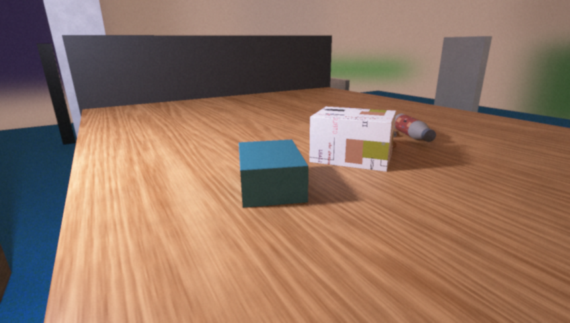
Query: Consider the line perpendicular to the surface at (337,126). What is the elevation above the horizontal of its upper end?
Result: 0 deg
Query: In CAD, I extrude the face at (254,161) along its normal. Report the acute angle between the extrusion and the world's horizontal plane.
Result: 90 deg
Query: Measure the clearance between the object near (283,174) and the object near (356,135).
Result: 5 centimetres
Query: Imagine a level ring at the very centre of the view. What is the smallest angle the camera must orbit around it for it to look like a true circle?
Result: 70 deg
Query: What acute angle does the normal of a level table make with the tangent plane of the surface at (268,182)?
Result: 0 deg
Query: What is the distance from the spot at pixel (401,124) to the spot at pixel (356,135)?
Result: 29 centimetres
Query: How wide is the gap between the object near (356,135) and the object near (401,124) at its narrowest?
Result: 11 centimetres
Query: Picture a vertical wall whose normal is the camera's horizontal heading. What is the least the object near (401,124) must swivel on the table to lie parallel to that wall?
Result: 83 deg
